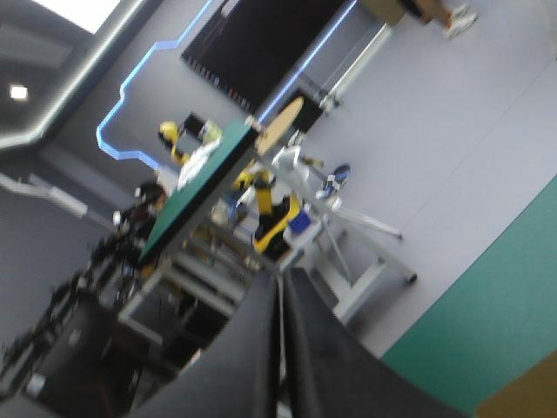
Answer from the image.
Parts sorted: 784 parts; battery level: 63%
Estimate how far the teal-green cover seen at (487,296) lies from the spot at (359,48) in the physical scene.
438 centimeters
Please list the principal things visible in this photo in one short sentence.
The photo shows a green-topped table, a large dark panel, a glowing light strip, some yellow-and-black objects and a green surface in the foreground.
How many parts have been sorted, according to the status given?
According to the status, 784 parts have been sorted.
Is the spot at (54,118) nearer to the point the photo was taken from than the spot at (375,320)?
no
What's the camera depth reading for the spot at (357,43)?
464 centimeters
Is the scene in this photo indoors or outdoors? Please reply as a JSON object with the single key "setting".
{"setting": "indoors"}
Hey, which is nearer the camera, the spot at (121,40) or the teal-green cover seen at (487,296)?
the teal-green cover seen at (487,296)
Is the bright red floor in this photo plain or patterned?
The floor is not bright red; it is a plain grey.
